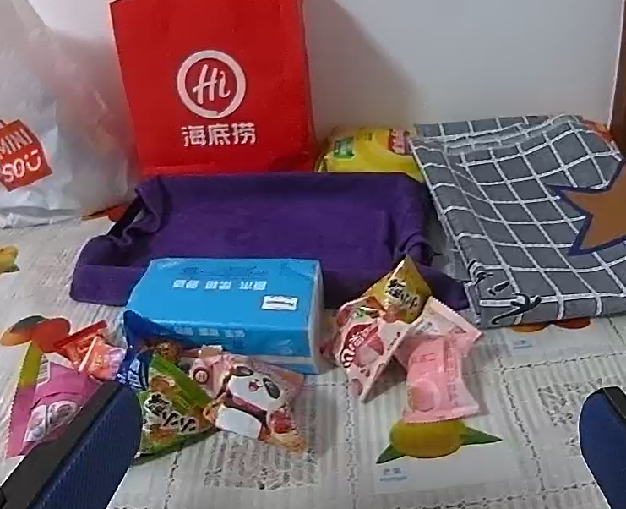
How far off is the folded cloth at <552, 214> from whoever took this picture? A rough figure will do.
53 cm
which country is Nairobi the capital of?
Nairobi is the capital of Kenya.
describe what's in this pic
A table with a fruit-patterned cover holds small colorful snack packets, a blue pack, a purple cloth-lined tray, a folded grey checked cloth and some bags, with dark blue gripper fingers at the bottom edges.
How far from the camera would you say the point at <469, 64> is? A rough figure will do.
66 cm
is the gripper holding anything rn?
No, it's empty.
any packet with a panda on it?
Yes, one of the snack packets at the front has a cartoon panda face on it.
